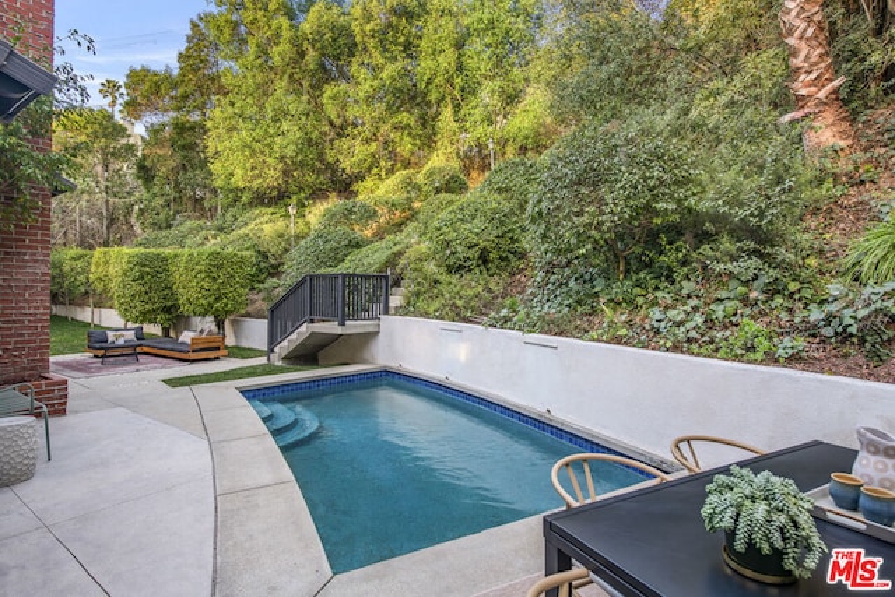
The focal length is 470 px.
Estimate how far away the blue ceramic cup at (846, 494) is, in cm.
156.6
